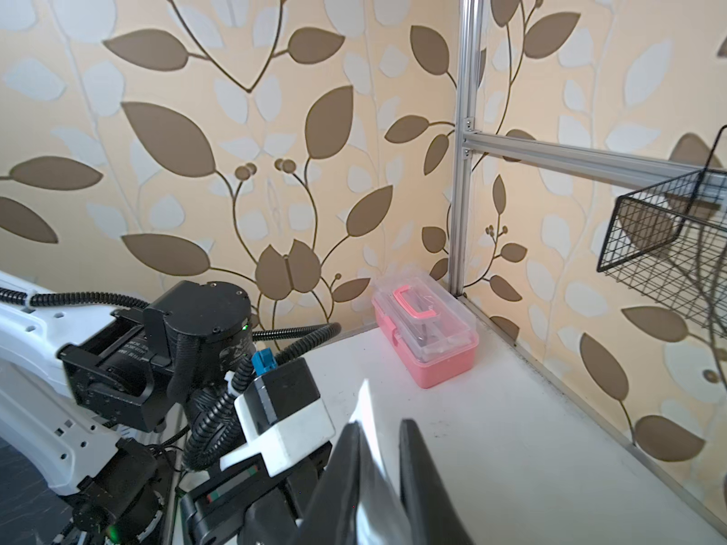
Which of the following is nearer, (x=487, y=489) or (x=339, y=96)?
(x=487, y=489)

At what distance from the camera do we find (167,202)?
1.977 ft

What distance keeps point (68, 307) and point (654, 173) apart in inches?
26.51

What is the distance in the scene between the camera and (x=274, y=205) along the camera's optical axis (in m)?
0.672

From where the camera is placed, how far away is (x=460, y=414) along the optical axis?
58.1 centimetres

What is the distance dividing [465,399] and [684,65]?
1.860 ft

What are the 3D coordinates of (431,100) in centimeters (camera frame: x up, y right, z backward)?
(36.7, 15.7, -68.7)

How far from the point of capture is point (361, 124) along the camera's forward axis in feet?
2.161

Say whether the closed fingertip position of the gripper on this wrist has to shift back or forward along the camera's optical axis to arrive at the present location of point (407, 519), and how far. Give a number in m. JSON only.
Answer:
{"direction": "back", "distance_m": 0.037}

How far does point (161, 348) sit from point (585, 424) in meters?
0.653

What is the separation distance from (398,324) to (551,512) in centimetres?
37.5

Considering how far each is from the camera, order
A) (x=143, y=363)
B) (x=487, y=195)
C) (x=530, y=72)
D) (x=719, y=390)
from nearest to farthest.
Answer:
(x=143, y=363) < (x=719, y=390) < (x=530, y=72) < (x=487, y=195)

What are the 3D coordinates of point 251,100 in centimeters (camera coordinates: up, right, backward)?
(30.1, -20.8, -57.7)

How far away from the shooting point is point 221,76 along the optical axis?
548 mm

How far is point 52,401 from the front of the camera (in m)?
0.357

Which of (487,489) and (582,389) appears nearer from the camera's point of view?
(487,489)

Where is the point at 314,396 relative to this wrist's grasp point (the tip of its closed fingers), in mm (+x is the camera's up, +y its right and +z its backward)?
(-27, -37, -109)

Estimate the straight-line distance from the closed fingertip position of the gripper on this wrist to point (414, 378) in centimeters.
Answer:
58.3

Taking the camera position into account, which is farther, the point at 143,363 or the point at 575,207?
the point at 575,207

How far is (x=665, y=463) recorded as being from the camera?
1.524 ft

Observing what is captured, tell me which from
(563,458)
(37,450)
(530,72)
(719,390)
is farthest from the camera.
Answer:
(530,72)

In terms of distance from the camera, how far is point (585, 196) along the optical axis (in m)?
0.497

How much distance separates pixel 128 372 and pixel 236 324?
0.324ft

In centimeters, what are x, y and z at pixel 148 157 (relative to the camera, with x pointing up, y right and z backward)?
(19.3, -38.4, -56.3)

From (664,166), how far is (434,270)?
1.867 ft

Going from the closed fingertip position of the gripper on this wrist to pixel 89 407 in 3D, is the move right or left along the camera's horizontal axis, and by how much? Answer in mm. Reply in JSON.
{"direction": "left", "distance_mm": 228}

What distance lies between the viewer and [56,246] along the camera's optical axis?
57.6cm
